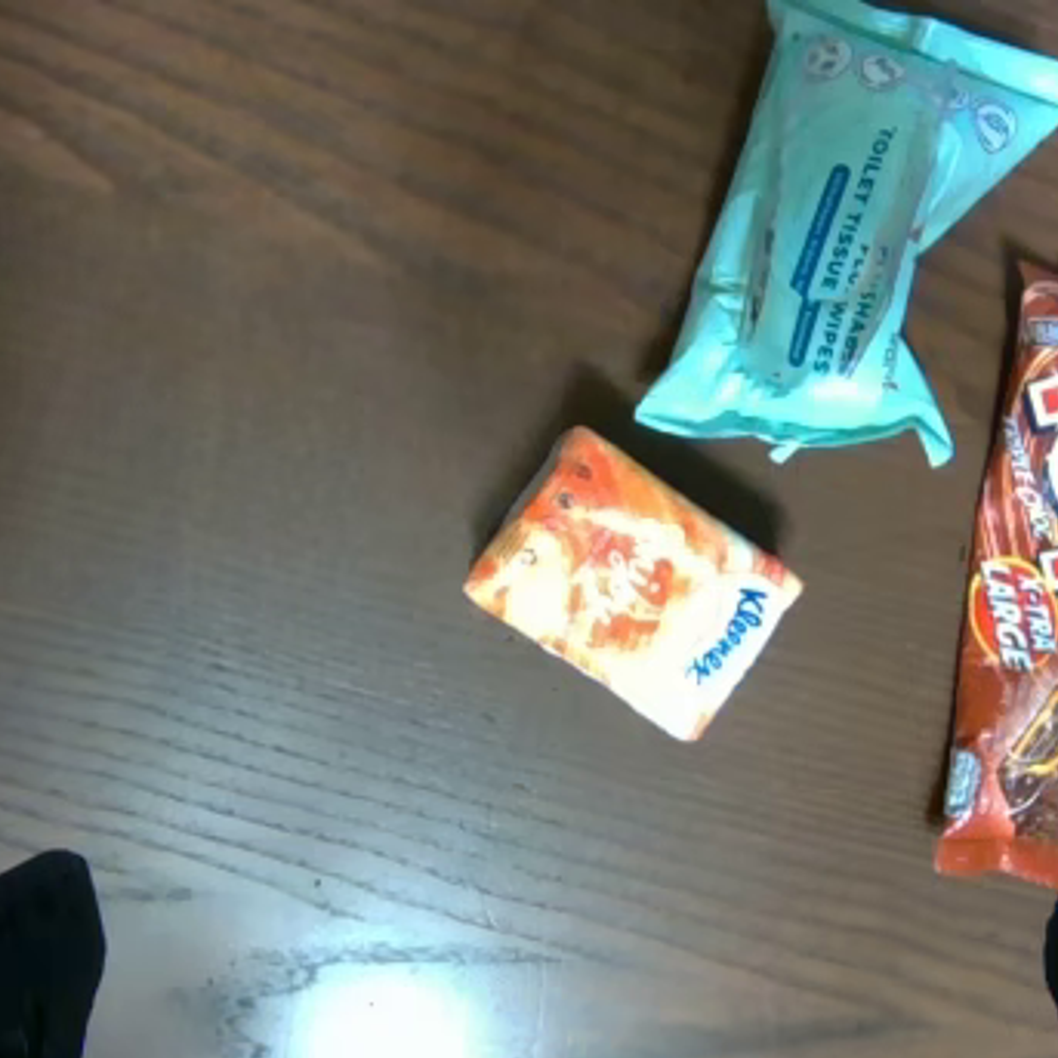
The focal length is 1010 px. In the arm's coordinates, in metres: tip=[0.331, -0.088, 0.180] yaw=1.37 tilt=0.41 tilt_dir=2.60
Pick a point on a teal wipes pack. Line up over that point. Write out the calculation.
Teal wipes pack: at (908, 109)
Going straight down, the gripper lands at: (469, 631)
Offset right in the image ~ 0.103 m
Offset up in the image ~ 0.133 m
Image right, in the arm's axes = (cos(yaw), sin(yaw)) = (cos(1.37), sin(1.37)) = (0.199, 0.980)
Image up, in the arm's axes = (-sin(yaw), cos(yaw)) = (-0.980, 0.199)
Move = offset right * image right + offset up * image up = 0.103 * (0.199, 0.980) + 0.133 * (-0.980, 0.199) = (-0.110, 0.127) m
Goal = tip + move = (0.331, -0.088) + (-0.110, 0.127) = (0.221, 0.039) m
Distance to move = sqrt((-0.110)**2 + 0.127**2) = 0.168 m
Already lined up (within 0.02 m)? 0.168 >= 0.02, so no
